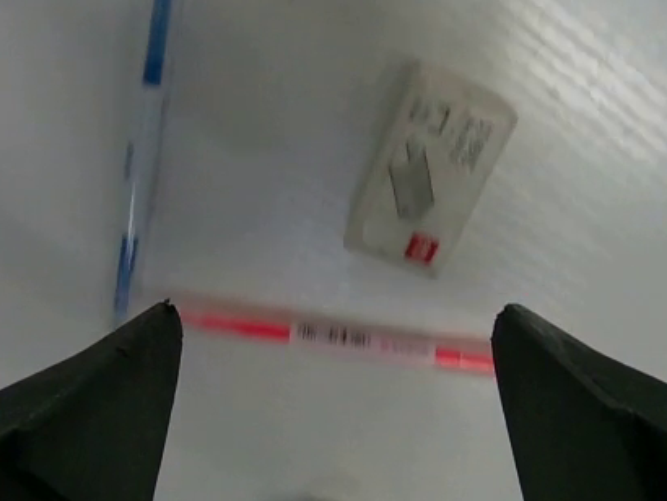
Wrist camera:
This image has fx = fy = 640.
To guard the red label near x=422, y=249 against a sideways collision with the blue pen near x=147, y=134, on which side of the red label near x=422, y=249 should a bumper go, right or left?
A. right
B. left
B

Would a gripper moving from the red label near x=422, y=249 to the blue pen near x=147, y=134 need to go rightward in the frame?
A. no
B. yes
A

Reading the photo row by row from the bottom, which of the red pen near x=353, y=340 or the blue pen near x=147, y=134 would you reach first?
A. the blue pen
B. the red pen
B

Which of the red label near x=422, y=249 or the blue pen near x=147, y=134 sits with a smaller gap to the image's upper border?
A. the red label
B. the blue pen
B

